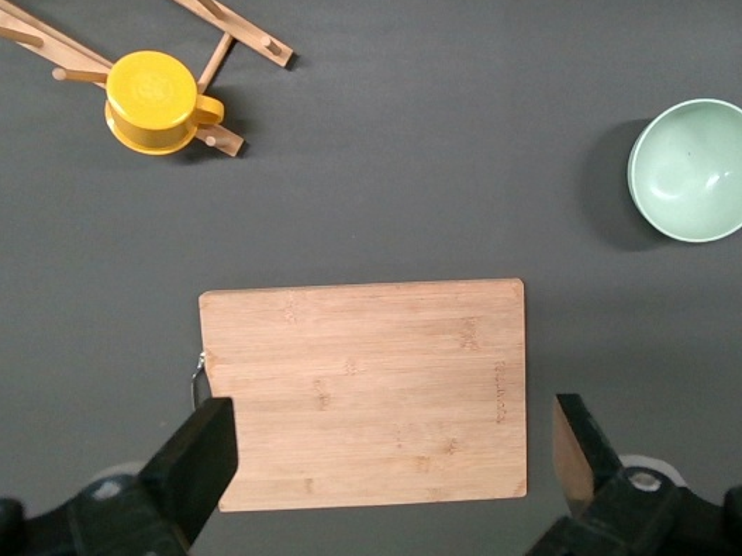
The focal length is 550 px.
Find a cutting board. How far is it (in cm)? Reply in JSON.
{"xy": [378, 393], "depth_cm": 57.0}
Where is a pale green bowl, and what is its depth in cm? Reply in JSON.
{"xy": [700, 162], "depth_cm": 55.4}
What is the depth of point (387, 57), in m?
0.54
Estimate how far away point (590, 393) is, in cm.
58.8
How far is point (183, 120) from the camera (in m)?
0.45
